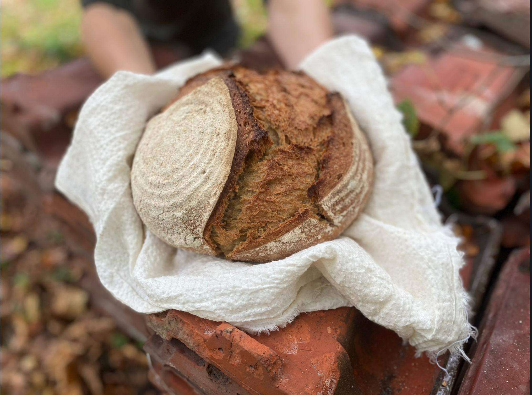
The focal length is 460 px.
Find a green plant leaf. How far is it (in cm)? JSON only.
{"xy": [494, 141], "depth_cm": 65.7}
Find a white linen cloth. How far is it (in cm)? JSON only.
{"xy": [311, 278], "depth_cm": 45.4}
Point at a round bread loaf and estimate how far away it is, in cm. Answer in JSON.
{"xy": [252, 166], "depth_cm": 44.4}
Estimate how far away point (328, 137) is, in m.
0.475
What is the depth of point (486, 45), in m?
0.939
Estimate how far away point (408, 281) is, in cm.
45.9
